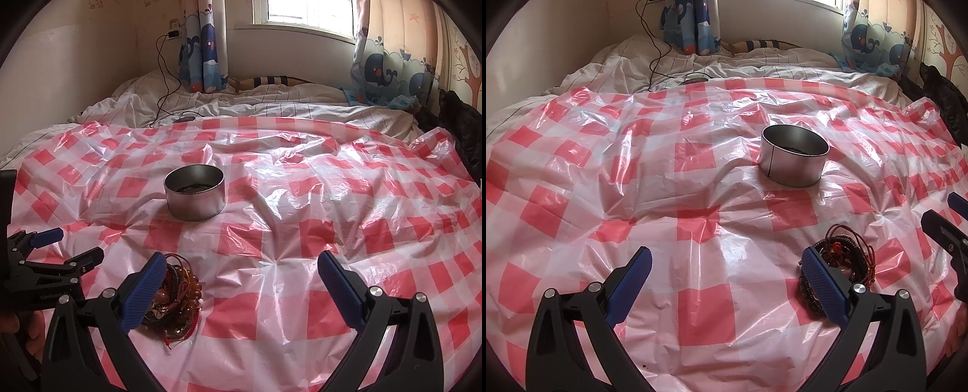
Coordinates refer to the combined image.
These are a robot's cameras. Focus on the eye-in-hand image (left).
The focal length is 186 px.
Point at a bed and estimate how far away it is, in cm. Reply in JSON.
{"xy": [271, 109], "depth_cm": 64.3}
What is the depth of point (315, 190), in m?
0.289
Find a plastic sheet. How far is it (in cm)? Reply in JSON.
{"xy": [301, 241], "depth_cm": 22.8}
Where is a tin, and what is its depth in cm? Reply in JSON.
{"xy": [195, 193], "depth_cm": 24.9}
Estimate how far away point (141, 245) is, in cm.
23.7
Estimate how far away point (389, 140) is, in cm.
47.3
